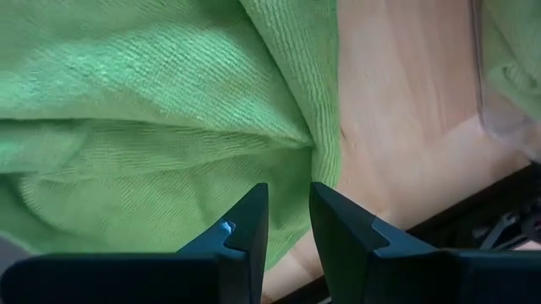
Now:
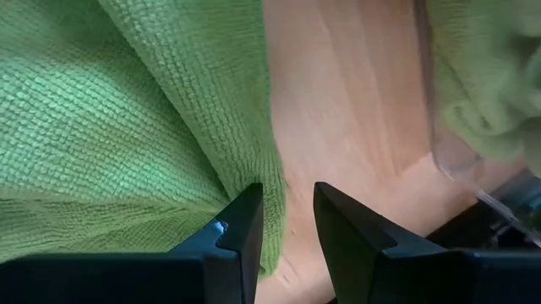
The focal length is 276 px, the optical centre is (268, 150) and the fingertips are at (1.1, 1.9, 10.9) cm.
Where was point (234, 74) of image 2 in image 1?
[316, 33]
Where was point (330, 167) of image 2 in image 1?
[381, 123]
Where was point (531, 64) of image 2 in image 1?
out of view
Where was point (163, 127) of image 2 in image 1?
[264, 74]
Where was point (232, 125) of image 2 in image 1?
[314, 72]
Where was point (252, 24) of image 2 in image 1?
out of view
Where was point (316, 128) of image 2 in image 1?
[372, 88]
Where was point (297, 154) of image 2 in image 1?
[353, 109]
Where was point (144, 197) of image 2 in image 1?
[249, 125]
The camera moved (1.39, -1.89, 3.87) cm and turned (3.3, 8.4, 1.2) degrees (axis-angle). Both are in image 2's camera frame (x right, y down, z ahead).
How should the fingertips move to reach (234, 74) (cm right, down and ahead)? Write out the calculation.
Match in image 1: (316, 33)
Lens distortion: small
Without the rotation = (316, 33) rotated by (-3.3, -8.4, -1.2) degrees = (272, 52)
Disparity in x = 272 - 234 = 38 px
Pixels from centre = 272 - 268 = 4 px
Depth = (focal length * move right - pixels from centre * move ahead) / disparity = (276 * 1.39 - 4 * 3.87) / 38 = (383.64 - 15.48) / 38 = 368.16 / 38 = 9.7 cm
Right of the camera = (x - centre x) * depth / focal length = (234 - 268) * 9.7 / 276 = -1.2 cm
Down from the camera = (y - centre y) * depth / focal length = (74 - 150) * 9.7 / 276 = -2.7 cm
Offset = (right, down, depth) - fingertips = (-1.2, -2.7, 9.7) - (1.1, 1.9, 10.9) = (-2.3, -4.6, -1.2) cm
Would the fingertips close on that exact spot? no
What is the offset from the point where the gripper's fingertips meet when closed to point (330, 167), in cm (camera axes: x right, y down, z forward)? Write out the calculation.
Match in image 1: (381, 123)
Lens distortion: small
Without the rotation = (381, 123) rotated by (-3.3, -8.4, -1.2) degrees = (335, 138)
Disparity in y = 138 - 167 = -29 px
Pixels from centre = 138 - 150 = -12 px
Depth = (focal length * move down - pixels from centre * move ahead) / disparity = (276 * (-1.89) - (-12) * 3.87) / (-29) = (-521.64 - (-46.44)) / (-29) = -475.2 / (-29) = 16.4 cm
Right of the camera = (x - centre x) * depth / focal length = (330 - 268) * 16.4 / 276 = 3.7 cm
Down from the camera = (y - centre y) * depth / focal length = (167 - 150) * 16.4 / 276 = 1.0 cm
Offset = (right, down, depth) - fingertips = (3.7, 1.0, 16.4) - (1.1, 1.9, 10.9) = (2.6, -0.9, 5.5) cm
Would the fingertips close on that exact spot? no
